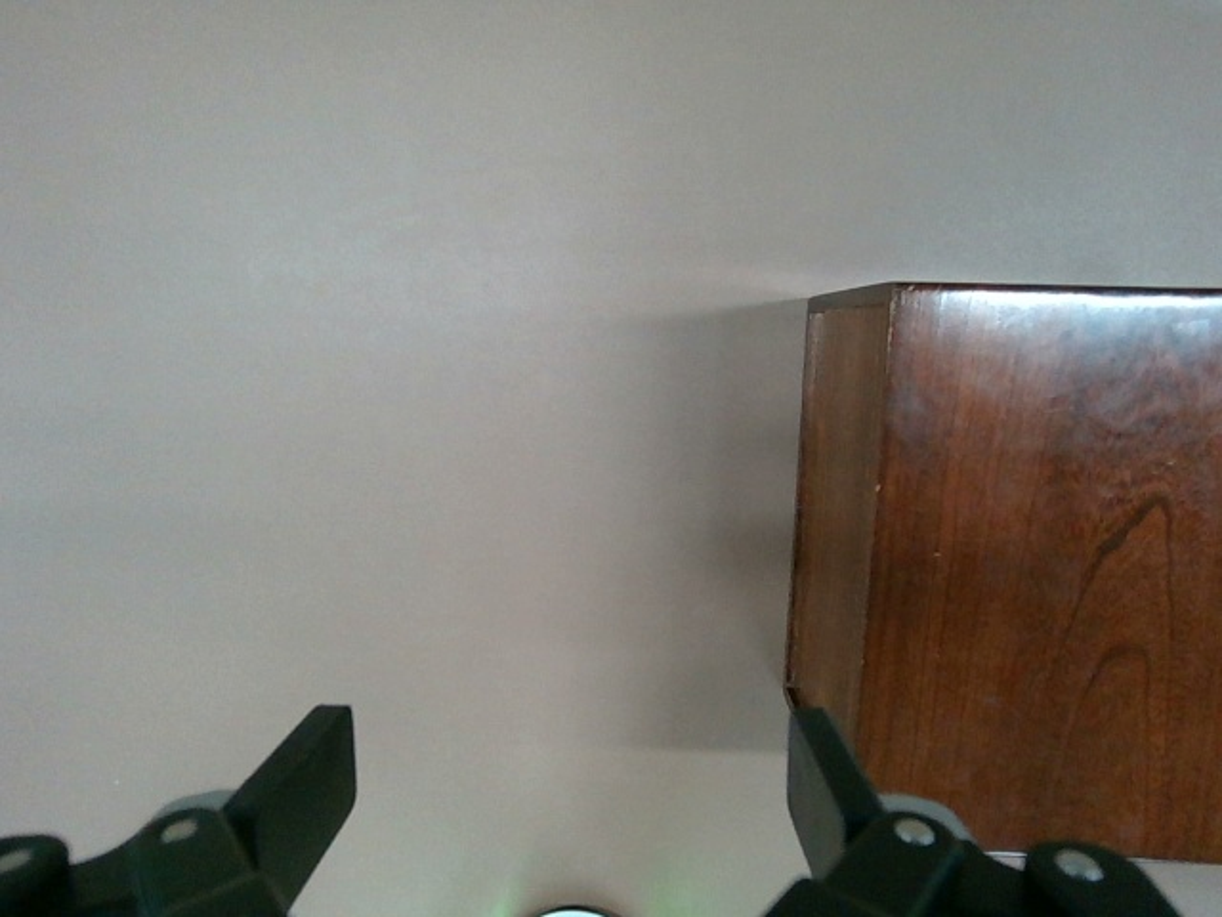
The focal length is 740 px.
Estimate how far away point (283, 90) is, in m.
0.59
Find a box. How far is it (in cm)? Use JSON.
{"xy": [1032, 574], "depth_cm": 42.3}
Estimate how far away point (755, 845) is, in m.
0.69
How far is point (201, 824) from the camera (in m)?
0.11
